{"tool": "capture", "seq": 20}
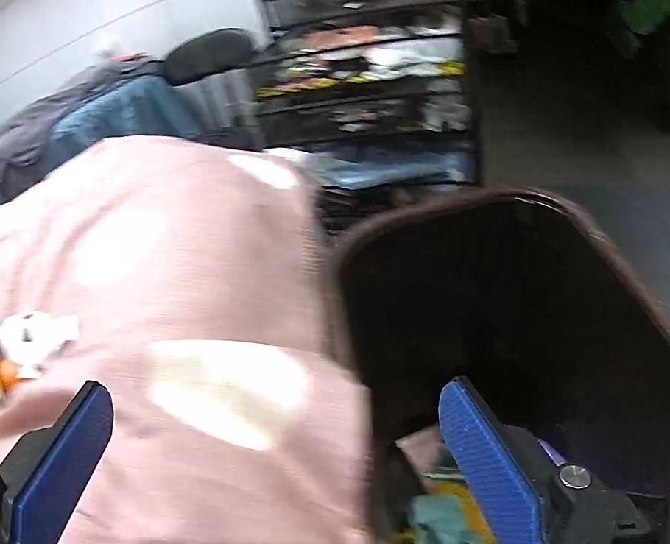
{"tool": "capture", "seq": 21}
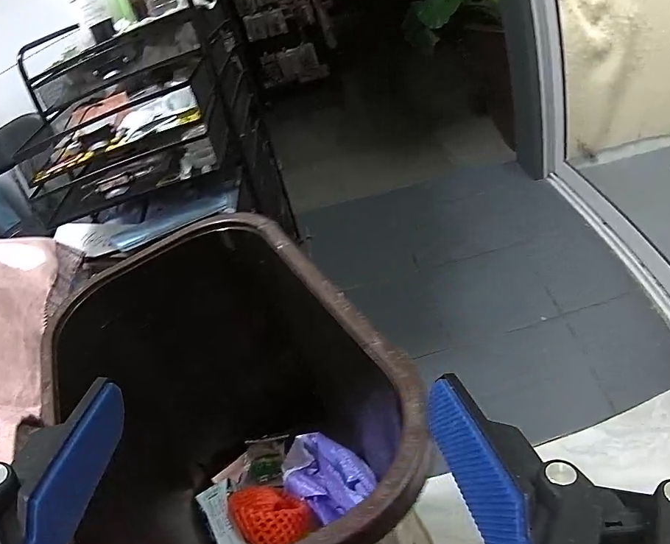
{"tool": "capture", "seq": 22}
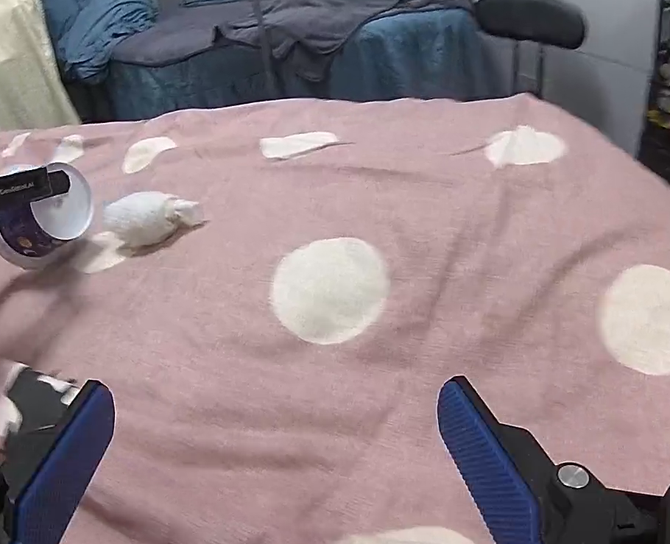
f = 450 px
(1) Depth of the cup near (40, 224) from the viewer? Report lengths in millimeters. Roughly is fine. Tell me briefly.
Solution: It's roughly 259mm from the lens.
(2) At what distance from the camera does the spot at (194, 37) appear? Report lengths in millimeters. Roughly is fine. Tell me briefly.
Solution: 1132mm or so.
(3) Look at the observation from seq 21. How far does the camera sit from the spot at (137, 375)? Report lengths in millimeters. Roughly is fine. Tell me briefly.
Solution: Depth: 395mm.
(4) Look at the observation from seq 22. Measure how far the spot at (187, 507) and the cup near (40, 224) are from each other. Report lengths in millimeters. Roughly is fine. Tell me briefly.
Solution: The distance is about 218mm.
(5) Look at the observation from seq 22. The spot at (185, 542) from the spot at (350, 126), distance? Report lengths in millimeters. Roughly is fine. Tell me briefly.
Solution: Looks like 358mm.
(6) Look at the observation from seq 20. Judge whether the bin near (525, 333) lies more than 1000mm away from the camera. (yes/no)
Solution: No
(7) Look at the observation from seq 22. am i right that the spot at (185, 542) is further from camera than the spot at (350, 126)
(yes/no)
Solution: No
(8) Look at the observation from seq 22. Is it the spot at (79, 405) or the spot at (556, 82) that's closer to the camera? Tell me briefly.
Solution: It looks like the spot at (79, 405) is nearer.
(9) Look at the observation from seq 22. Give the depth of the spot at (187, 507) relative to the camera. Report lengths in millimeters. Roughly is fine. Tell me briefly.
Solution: It's roughly 153mm from the lens.
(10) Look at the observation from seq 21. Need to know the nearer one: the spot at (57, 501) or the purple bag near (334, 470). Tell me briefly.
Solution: Should be the spot at (57, 501).
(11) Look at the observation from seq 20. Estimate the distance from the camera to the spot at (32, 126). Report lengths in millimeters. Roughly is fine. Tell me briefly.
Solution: Approximately 862mm.
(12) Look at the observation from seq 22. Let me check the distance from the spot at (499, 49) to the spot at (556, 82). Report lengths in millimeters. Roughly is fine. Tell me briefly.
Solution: My estimate is 188mm.
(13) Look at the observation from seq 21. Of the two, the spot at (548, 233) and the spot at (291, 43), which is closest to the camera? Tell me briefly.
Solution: Looks like the spot at (548, 233).
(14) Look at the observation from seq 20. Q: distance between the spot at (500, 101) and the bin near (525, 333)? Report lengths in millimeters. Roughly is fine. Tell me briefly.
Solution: Somewhere around 2109mm.
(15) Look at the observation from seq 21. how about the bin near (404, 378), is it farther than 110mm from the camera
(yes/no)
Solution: Yes
